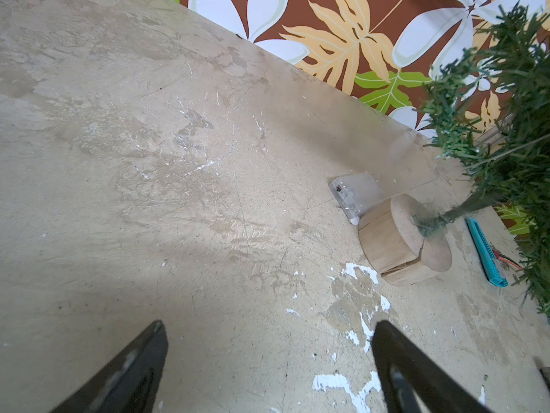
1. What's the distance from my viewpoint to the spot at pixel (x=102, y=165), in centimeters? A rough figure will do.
Approximately 18 cm.
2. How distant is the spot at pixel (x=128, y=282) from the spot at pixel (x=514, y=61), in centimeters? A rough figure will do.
Approximately 32 cm.
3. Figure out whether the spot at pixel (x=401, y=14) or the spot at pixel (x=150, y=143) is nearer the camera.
The spot at pixel (x=150, y=143), by the look of it.
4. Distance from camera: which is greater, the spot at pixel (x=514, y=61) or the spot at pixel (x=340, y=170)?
The spot at pixel (x=340, y=170), by depth.
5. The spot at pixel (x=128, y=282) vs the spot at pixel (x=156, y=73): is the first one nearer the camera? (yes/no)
yes
